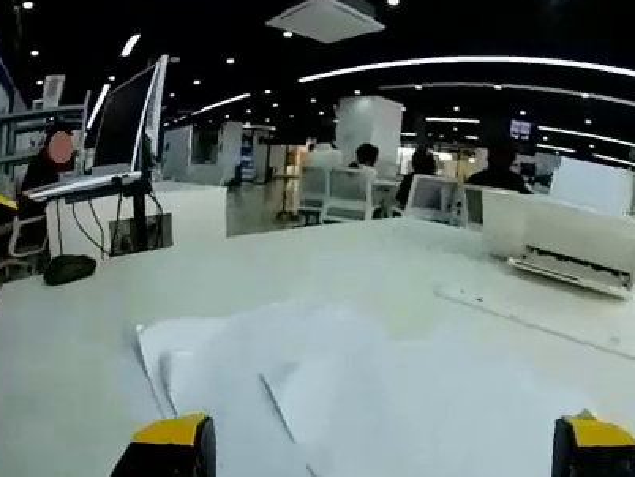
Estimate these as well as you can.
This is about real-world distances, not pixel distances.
From the spot at pixel (364, 229) to the spot at pixel (253, 161) it is 186.1in.
Between the spot at pixel (364, 229) and the spot at pixel (128, 398), the nearer to the camera turns out to be the spot at pixel (128, 398).
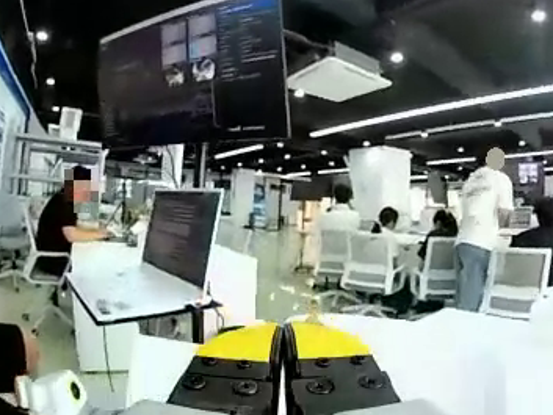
From the spot at pixel (545, 254) to the spot at pixel (500, 213) it is 23.5in.
Between the spot at pixel (257, 55) and the spot at pixel (431, 276), the nearer to the camera turns out to be the spot at pixel (257, 55).
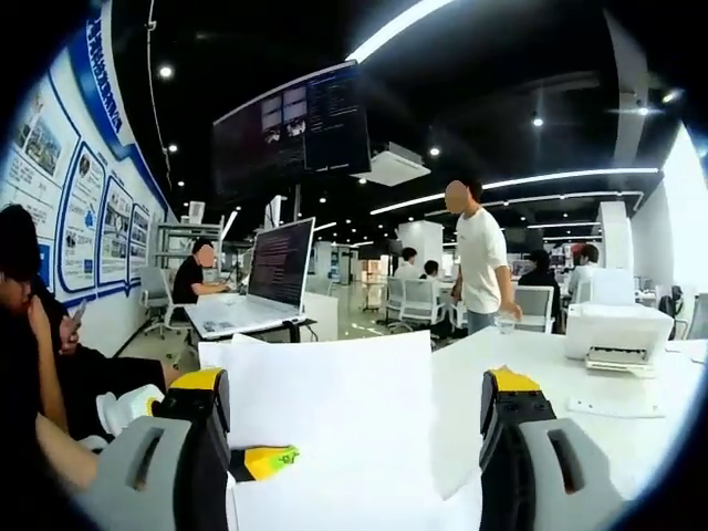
From the spot at pixel (379, 461) to the spot at pixel (321, 257) it is 200.9in.
Between the spot at pixel (231, 121) and the spot at pixel (379, 461), the nearer to the camera turns out to be the spot at pixel (379, 461).
